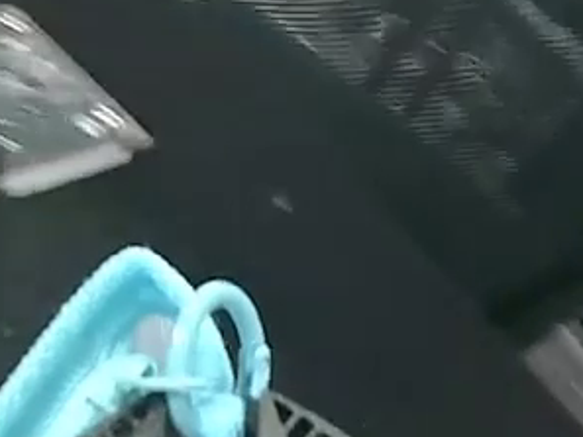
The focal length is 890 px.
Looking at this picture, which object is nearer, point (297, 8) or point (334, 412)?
point (334, 412)

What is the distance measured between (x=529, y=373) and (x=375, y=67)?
0.190 metres

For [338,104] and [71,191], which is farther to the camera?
[338,104]

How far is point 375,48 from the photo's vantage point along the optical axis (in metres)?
0.498

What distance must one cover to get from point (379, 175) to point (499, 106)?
11.1cm

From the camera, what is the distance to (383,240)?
502 mm

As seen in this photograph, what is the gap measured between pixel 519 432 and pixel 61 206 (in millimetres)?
258

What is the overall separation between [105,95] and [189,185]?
69 mm

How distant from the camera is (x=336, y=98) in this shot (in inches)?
21.40

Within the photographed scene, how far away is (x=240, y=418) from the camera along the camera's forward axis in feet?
0.432

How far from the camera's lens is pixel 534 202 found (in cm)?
50.7

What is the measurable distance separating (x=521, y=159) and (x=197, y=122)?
0.178 m

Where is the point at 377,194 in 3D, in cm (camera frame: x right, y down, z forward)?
(5.6, -1.5, 57.6)

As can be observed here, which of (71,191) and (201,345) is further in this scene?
(71,191)

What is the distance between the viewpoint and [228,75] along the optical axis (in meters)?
0.532

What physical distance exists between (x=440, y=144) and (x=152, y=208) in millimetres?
176

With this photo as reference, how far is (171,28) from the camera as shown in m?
0.535

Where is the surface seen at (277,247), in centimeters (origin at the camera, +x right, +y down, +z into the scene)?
(-0.7, 1.5, 46.6)

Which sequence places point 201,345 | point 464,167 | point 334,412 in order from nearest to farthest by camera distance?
point 201,345
point 334,412
point 464,167

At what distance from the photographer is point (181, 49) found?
1.731 ft

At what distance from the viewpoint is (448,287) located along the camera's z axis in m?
0.501

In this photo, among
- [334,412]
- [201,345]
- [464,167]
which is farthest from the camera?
[464,167]

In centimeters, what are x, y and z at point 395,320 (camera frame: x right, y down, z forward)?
(5.5, 5.4, 47.0)
